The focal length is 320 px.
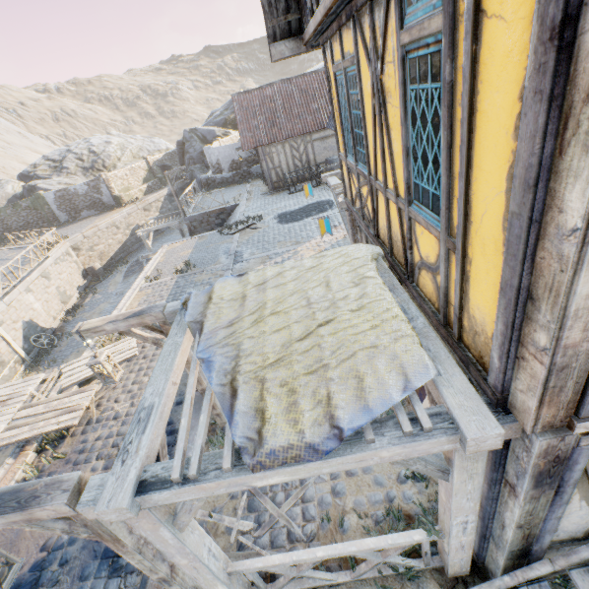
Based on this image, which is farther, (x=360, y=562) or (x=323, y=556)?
(x=360, y=562)

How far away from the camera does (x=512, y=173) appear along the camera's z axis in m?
1.66

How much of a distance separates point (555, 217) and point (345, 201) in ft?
18.5

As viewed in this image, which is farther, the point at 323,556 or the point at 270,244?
the point at 270,244

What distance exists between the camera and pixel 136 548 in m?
3.19

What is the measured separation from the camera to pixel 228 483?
2.44 meters

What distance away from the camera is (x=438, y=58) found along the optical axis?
207 centimetres

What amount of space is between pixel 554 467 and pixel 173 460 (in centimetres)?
291

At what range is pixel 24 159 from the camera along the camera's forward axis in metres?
59.9

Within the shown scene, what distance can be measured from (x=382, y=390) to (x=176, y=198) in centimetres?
2106

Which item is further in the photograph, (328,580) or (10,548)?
(10,548)

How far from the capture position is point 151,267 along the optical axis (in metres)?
14.7

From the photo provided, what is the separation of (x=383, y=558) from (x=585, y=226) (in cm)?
413

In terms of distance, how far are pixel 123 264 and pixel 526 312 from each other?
29042mm

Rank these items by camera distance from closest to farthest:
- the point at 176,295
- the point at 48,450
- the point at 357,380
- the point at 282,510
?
the point at 357,380 < the point at 282,510 < the point at 48,450 < the point at 176,295

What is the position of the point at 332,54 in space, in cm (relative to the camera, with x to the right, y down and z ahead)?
(59, -378, 494)

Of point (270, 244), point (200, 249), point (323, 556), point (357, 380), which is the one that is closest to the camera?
point (357, 380)

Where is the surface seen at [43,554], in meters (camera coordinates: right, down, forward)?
(-4.14, 4.28, 5.17)

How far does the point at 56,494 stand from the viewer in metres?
2.59

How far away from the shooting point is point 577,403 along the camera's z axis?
2.04 metres

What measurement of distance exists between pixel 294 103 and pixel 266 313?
20243 millimetres

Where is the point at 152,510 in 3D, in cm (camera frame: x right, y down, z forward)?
(-119, 180, 263)

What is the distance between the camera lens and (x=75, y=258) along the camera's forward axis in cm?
2399
